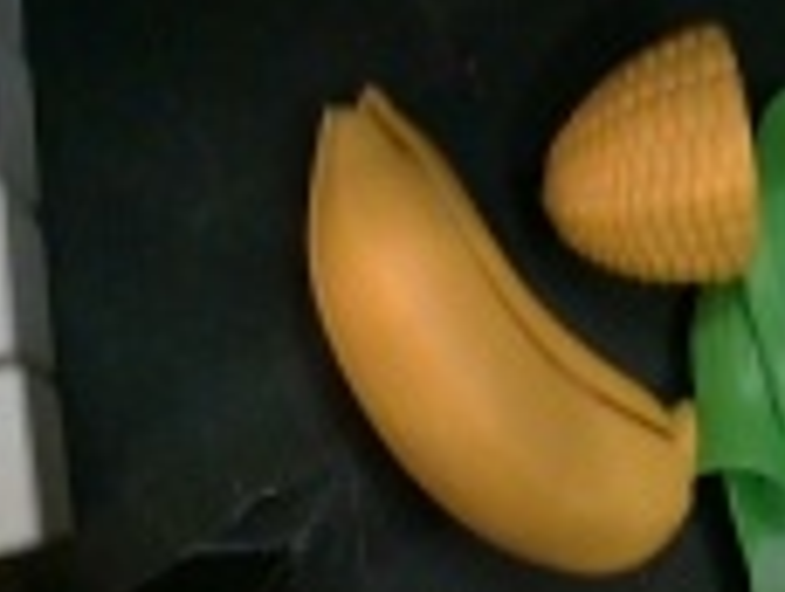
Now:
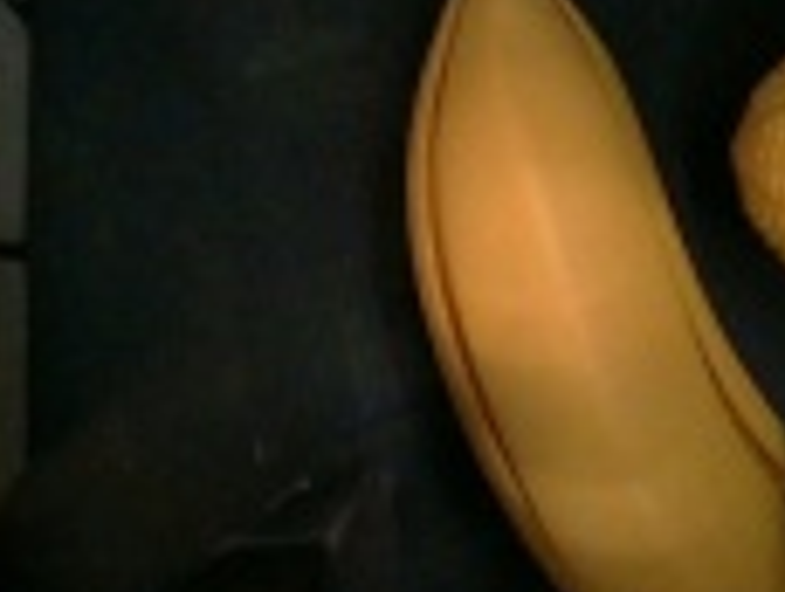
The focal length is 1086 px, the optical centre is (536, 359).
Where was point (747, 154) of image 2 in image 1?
[550, 194]
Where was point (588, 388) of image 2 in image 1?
[447, 364]
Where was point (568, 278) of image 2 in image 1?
[422, 293]
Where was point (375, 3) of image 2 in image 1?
[277, 154]
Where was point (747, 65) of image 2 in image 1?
[550, 130]
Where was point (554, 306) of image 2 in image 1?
[415, 314]
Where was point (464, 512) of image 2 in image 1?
[391, 497]
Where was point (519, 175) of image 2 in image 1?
[380, 234]
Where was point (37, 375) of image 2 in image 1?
[74, 464]
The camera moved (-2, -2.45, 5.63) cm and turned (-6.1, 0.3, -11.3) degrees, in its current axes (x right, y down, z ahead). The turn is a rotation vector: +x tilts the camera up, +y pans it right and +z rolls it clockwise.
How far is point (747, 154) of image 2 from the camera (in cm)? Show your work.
Same point in image 1: (550, 194)
Lens distortion: small, but non-square pixels can throw off triangulation
Depth ≈ 14.7 cm
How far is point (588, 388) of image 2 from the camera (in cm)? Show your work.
Same point in image 1: (447, 364)
Lens distortion: small
With the camera's turn undone = (447, 364) rotated by (6.1, -0.3, 11.3) degrees = (453, 230)
Disparity in y = 230 - 388 = -158 px
Pixels from centre = 230 - 359 = -129 px
Depth = (focal length · move down - pixels from centre · move ahead) / disparity = (1086 · (-2.45) - (-129) · 5.63) / (-158) = (-2660.7 - (-726.27)) / (-158) = -1934.43 / (-158) = 12.2 cm
